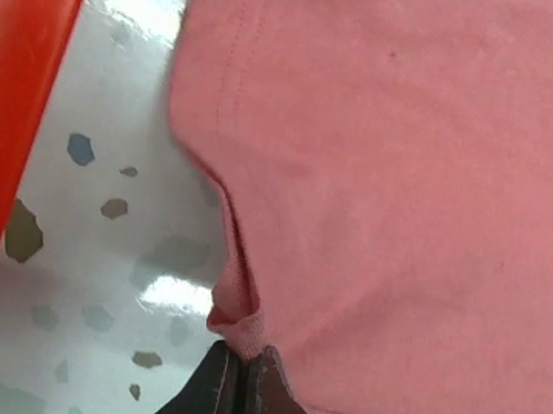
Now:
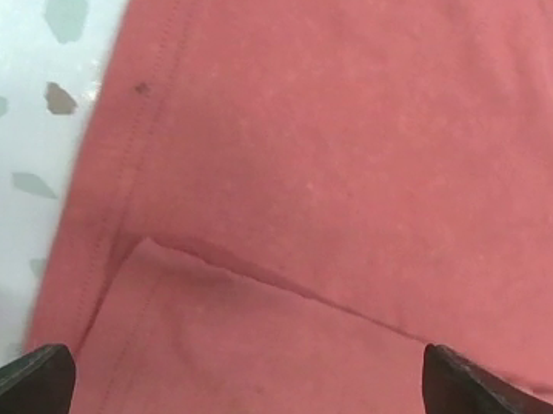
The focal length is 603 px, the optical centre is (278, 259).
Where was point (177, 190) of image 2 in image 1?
out of view
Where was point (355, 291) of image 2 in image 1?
out of view
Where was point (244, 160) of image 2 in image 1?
out of view
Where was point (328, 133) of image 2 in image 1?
out of view
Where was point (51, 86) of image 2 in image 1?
out of view
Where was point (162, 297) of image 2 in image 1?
out of view
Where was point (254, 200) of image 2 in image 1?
out of view
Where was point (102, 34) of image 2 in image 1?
out of view
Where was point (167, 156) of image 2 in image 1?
out of view
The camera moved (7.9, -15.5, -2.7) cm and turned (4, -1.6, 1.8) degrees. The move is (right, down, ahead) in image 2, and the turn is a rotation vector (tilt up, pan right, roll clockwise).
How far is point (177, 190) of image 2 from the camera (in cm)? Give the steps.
In image 1: out of view, so can't triangulate
Depth ~ 21.2 cm
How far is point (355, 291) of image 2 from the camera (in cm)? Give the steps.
In image 1: out of view, so can't triangulate
Depth ~ 24.3 cm
